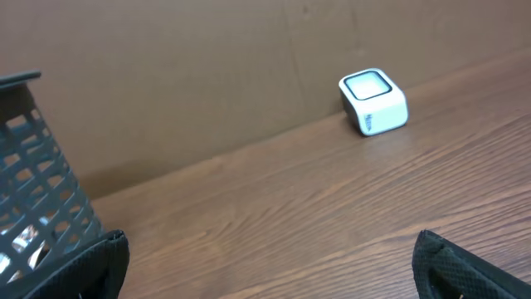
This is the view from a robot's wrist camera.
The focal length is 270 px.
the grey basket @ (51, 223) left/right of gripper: Left
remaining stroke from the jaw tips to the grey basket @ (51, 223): 15.0cm
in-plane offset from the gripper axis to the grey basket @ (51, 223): 23.0cm to the left / 12.4cm down
